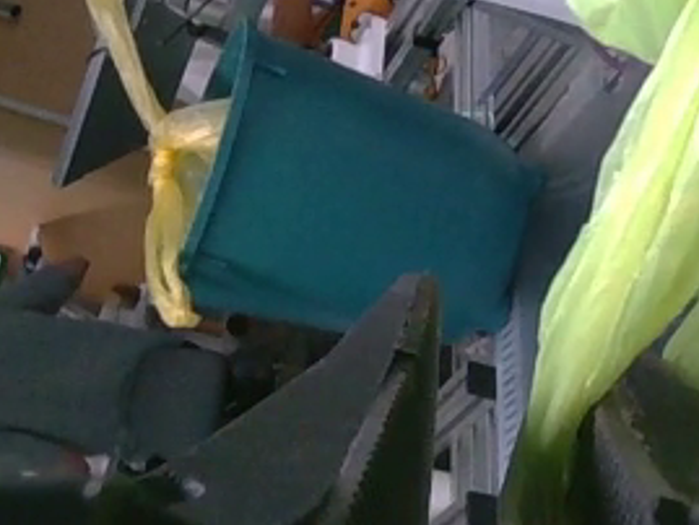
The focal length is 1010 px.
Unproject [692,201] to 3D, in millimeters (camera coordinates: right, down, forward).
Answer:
(36, -6, 102)

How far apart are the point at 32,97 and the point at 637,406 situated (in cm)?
362.1

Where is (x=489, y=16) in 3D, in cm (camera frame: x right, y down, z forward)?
(16.6, -29.1, 117.0)

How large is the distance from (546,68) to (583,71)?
8.7 centimetres

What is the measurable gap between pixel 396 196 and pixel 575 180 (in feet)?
0.49

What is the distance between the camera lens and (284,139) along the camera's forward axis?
0.78 m

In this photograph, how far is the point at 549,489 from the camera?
11.3 cm

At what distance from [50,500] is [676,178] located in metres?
0.08

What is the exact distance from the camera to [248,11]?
97.4 cm

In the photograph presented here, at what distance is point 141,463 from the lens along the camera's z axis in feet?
9.94

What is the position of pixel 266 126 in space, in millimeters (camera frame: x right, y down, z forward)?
(-61, -105, 778)

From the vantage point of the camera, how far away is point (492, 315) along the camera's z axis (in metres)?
0.87

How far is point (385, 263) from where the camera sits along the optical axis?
82.5 cm

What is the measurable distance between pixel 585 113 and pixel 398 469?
2.617ft

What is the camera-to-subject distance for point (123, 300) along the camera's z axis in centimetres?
389.2

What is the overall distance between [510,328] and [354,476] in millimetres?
804

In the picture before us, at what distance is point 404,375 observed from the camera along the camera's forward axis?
0.339 ft

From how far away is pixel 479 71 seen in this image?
114.6 centimetres
